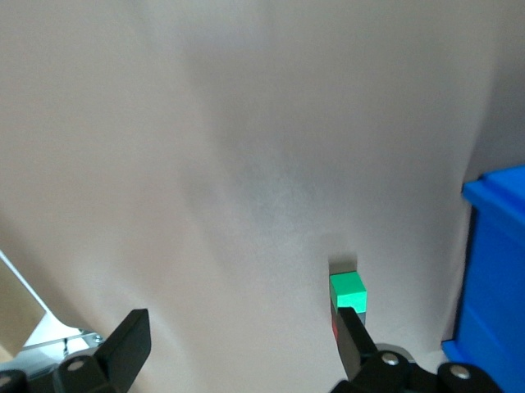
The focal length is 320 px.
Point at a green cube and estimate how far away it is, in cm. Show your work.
Position in the image: (347, 286)
Edges: (330, 292), (366, 292)
Apparent size = 366 − 330 = 36 px
True size ≈ 4.1 cm
Depth = focal length × true size ÷ apparent size = 320 × 4.1 ÷ 36 = 36.4 cm
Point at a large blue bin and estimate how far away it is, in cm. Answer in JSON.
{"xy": [489, 337], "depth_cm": 38.0}
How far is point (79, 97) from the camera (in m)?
0.276
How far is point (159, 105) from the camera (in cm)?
28.5
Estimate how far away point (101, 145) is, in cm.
29.7
